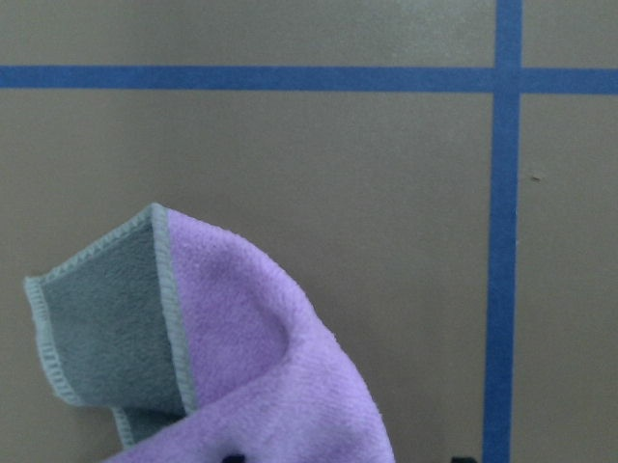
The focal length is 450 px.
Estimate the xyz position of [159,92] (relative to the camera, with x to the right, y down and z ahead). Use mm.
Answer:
(-63, -58, 186)

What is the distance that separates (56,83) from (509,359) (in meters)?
0.215

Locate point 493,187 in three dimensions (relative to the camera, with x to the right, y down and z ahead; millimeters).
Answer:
(70, -16, 171)

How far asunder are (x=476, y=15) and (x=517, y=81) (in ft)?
0.101

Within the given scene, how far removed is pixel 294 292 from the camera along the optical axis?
0.148 metres

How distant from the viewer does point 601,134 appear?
16.9 centimetres

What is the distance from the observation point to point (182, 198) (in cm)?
18.2

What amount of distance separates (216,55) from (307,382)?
0.440ft

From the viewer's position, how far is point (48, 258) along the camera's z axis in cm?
18.6

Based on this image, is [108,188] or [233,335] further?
[108,188]

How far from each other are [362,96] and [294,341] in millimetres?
101

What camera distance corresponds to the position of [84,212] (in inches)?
7.32

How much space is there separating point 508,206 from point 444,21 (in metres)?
0.077

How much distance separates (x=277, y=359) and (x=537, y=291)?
0.100 m

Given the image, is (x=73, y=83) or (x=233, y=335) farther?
(x=73, y=83)

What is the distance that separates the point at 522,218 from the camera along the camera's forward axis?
169mm

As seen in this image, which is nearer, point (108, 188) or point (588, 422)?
point (588, 422)

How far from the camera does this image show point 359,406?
0.474 ft

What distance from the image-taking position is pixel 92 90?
18.9 cm

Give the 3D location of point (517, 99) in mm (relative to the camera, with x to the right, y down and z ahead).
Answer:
(80, -50, 172)

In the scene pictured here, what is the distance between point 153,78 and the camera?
0.187 meters
